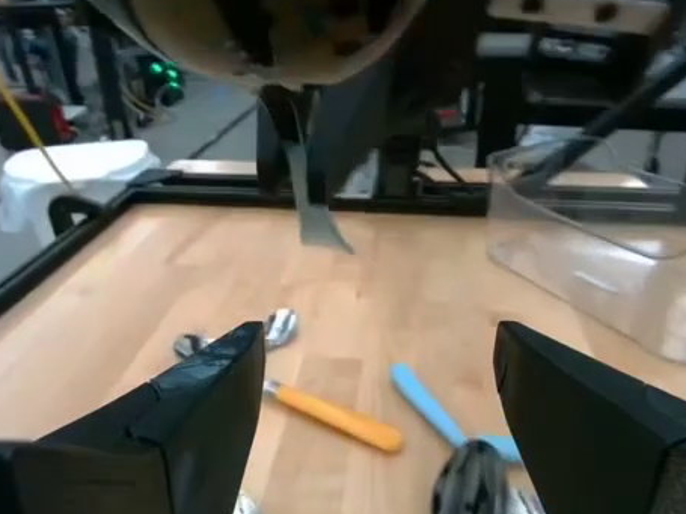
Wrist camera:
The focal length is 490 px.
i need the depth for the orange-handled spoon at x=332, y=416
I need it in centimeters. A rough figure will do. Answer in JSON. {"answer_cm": 34}
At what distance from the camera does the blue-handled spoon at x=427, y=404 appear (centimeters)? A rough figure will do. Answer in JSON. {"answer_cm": 35}
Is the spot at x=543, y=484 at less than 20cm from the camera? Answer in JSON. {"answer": true}
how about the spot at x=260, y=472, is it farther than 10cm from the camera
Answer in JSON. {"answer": true}
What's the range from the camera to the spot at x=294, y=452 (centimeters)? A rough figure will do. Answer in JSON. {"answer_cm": 32}
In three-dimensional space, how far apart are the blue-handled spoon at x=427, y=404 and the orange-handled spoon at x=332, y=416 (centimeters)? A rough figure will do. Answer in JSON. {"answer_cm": 7}
